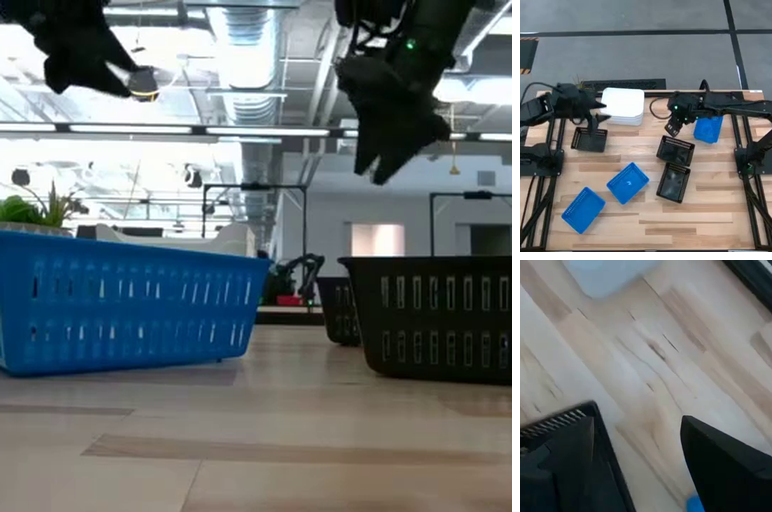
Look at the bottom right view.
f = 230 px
the black basket at (x=548, y=431) fingertip range = 0.178 metres.
